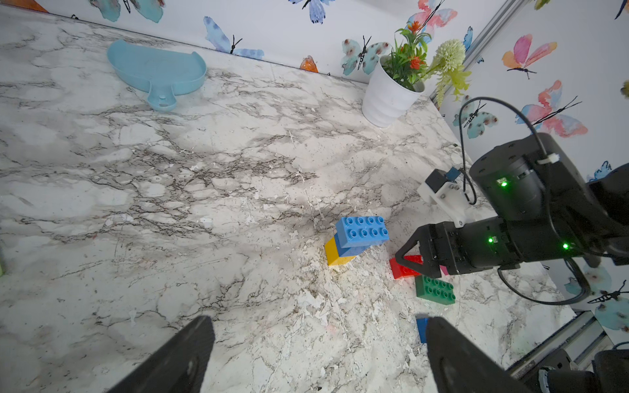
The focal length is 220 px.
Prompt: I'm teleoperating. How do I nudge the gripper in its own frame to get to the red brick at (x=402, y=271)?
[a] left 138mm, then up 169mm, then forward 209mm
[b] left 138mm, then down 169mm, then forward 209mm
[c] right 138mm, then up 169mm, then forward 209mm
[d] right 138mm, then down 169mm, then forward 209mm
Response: [d]

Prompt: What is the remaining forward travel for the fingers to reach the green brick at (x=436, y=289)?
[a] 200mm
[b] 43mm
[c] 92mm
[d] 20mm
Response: [a]

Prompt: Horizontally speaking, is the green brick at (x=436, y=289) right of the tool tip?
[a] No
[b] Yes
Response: [b]

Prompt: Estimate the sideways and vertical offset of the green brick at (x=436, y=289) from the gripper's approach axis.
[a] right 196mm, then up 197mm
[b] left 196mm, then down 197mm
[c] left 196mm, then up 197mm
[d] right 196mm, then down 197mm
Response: [d]

